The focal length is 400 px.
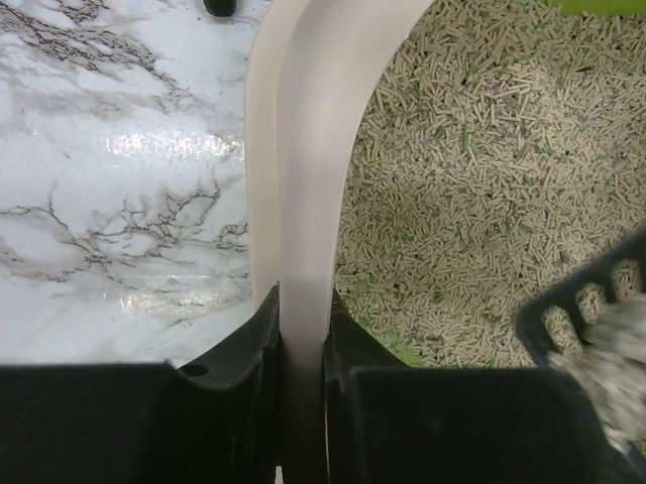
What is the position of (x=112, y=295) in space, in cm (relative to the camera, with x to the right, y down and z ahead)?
(-12.7, 2.9, 23.4)

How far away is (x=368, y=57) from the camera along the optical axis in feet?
0.28

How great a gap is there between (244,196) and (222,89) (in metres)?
0.06

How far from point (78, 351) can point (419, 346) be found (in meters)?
0.21

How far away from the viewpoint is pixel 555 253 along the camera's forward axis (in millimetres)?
240

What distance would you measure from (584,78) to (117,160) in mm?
264

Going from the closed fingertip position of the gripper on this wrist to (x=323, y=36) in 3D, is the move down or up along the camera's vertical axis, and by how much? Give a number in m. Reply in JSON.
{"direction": "up", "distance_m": 0.063}

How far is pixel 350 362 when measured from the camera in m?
0.08

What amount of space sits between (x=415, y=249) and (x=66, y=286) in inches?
8.15

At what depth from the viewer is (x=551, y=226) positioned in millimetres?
236

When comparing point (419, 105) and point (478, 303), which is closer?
point (419, 105)

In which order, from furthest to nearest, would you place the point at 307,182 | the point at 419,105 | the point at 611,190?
the point at 611,190, the point at 419,105, the point at 307,182

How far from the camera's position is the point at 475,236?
23.5cm

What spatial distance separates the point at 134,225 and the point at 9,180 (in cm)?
7.1

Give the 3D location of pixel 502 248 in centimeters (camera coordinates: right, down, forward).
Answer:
(10.7, 0.1, 23.8)

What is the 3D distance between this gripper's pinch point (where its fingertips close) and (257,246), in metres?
0.09

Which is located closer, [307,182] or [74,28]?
[307,182]

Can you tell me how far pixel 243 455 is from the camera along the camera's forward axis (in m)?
0.06

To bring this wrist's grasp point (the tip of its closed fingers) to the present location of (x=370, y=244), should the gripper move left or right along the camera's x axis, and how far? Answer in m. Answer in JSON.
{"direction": "right", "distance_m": 0.033}

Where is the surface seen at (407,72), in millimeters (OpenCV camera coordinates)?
(41, -87, 197)

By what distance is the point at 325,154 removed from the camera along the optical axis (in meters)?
0.09

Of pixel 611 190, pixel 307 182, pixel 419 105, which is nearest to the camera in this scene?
pixel 307 182

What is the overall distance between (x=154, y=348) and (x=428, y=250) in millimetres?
176

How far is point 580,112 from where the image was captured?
0.22 meters

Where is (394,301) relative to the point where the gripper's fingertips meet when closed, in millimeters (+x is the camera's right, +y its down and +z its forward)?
(48, 15, 93)

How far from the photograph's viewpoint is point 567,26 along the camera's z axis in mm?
204
